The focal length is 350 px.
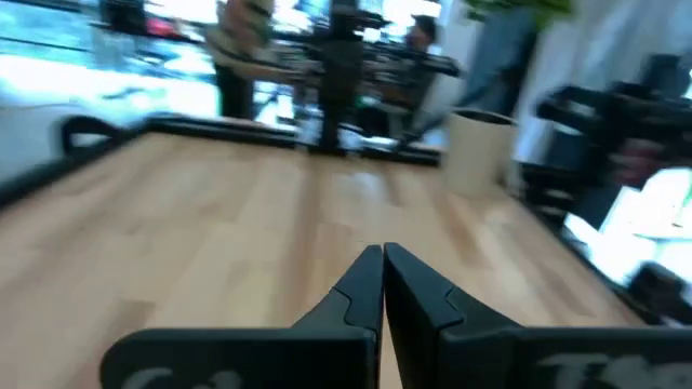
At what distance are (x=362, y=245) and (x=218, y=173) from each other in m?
0.288

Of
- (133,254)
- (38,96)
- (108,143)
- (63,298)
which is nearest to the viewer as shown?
(63,298)

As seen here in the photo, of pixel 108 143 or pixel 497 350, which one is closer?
pixel 497 350

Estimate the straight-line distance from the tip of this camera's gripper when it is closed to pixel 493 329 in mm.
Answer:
55

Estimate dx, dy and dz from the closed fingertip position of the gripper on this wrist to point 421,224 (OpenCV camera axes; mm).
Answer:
(97, 19, 413)

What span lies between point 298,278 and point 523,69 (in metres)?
0.601

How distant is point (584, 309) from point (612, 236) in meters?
0.247

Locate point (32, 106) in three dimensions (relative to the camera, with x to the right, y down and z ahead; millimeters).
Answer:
(-2376, -695, 2604)

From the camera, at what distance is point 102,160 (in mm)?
552

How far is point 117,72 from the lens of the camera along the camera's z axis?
3276 mm

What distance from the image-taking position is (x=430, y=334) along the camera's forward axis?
61mm

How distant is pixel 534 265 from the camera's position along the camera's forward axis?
46.2 cm

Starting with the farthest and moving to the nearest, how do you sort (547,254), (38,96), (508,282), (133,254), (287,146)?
(38,96)
(287,146)
(547,254)
(508,282)
(133,254)

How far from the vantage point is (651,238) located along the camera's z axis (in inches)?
22.89

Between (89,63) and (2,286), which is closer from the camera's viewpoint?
(2,286)

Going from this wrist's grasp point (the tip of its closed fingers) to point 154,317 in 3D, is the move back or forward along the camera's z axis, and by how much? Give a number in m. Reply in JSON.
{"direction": "forward", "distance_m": 0.181}

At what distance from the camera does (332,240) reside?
0.443 m

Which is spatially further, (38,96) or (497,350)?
(38,96)

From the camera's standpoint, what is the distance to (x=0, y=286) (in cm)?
29.5

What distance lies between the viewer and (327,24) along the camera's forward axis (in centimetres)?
55.6

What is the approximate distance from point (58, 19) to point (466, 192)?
13.546 ft

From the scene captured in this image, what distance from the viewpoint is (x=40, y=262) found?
1.077ft

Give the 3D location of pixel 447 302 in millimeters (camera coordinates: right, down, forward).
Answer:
(19, 20, 67)

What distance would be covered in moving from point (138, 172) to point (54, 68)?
4233mm

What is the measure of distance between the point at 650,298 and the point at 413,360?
0.469 m

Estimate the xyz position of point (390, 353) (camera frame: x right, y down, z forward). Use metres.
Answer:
(0.036, 0.132, 0.296)

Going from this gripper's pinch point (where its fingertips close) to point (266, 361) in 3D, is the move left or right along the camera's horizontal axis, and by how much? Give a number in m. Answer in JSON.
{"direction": "left", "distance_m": 0.019}
